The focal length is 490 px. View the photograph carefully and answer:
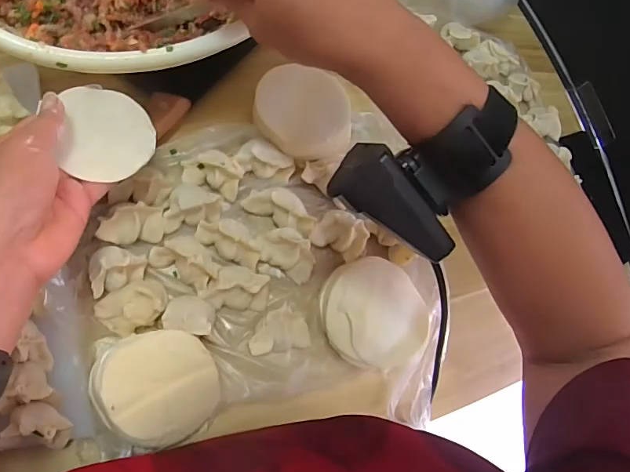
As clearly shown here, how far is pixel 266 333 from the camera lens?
33.6 cm

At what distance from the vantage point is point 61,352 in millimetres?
277

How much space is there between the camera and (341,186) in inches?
9.75

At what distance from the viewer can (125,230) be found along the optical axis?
319 mm

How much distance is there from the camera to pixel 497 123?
229 mm

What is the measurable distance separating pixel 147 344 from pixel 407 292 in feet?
0.645

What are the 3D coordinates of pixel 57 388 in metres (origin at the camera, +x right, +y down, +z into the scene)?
(-0.165, 0.101, 0.273)

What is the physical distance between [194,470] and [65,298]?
0.147 meters

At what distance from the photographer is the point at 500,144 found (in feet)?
0.746

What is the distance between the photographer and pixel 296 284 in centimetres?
36.8

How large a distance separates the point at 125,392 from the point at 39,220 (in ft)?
0.405

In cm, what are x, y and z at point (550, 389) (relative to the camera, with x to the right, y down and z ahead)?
(14.5, 7.9, 25.0)

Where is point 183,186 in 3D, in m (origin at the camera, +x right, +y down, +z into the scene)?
(-0.094, -0.037, 0.341)

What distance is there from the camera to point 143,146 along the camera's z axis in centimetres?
29.0

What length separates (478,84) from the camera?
9.17 inches
